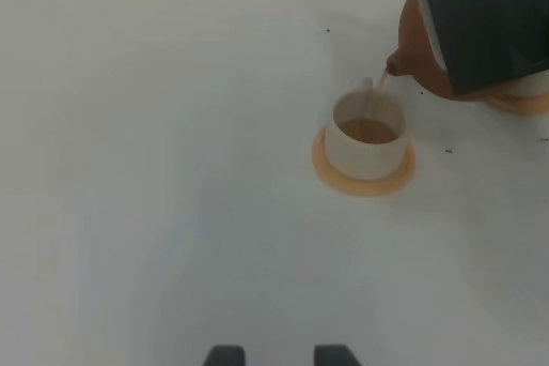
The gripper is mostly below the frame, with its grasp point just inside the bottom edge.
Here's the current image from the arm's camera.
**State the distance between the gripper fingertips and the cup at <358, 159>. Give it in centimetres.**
about 26.3 cm

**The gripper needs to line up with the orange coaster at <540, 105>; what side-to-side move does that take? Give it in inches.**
7.0 in right

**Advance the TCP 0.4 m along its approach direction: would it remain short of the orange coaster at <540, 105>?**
no

